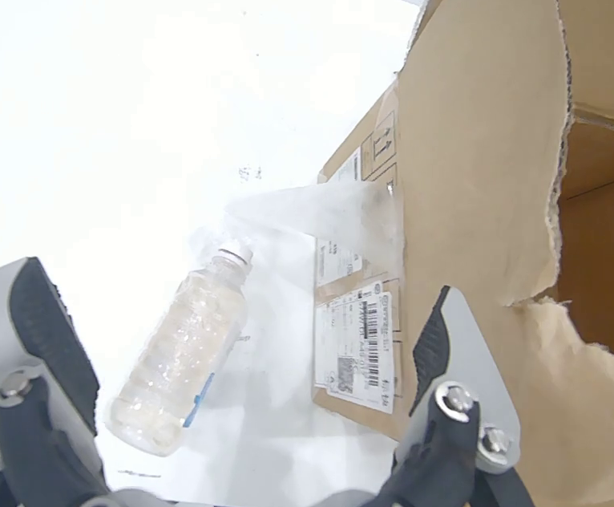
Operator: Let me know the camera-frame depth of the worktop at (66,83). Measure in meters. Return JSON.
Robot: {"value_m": 0.345}
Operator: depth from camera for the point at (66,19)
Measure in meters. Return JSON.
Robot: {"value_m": 0.358}
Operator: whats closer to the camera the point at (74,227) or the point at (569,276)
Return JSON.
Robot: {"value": "point at (74,227)"}
